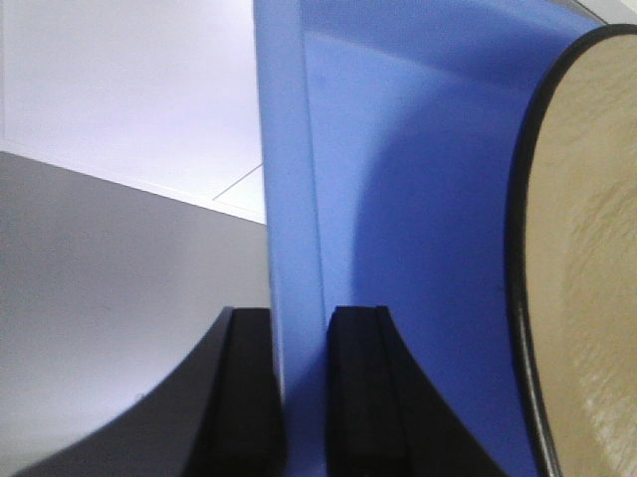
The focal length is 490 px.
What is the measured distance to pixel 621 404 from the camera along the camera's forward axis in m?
0.16

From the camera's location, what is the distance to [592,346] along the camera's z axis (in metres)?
0.16

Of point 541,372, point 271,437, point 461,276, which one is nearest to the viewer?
point 271,437

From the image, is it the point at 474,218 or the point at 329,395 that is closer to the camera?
the point at 329,395

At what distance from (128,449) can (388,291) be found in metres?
0.11

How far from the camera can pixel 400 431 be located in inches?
2.71

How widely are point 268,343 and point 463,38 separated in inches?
5.88

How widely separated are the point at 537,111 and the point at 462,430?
92 mm

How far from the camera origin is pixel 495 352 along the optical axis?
17.5cm

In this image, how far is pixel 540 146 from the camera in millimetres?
133

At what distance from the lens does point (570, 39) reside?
19.4 cm

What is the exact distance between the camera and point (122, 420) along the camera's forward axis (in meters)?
0.07

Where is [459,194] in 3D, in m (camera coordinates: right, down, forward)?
(0.060, -0.009, 0.195)

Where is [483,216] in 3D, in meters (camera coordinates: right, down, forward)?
(0.070, 0.000, 0.196)

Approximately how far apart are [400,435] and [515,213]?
0.232 ft

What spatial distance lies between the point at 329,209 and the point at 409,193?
36 mm

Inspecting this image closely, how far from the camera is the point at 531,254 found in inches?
4.95

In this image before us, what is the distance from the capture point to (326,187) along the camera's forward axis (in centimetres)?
16.5

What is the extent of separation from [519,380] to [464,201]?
0.320ft

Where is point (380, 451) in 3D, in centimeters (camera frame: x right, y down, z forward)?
(1.0, 3.1, 6.5)

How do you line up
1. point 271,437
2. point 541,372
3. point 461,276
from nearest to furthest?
point 271,437 → point 541,372 → point 461,276

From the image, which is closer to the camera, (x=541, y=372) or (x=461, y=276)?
(x=541, y=372)
